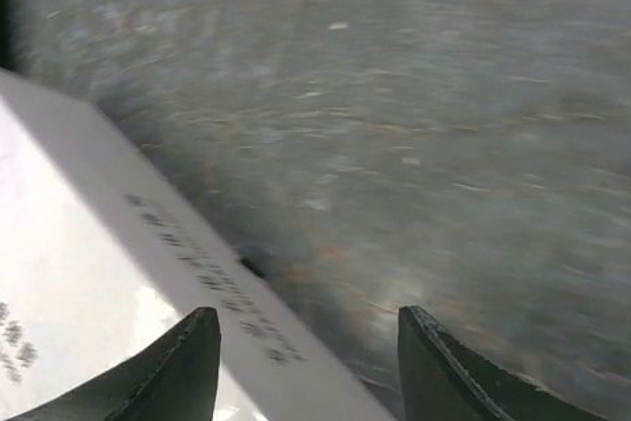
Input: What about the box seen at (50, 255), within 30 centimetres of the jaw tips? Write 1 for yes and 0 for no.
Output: 1
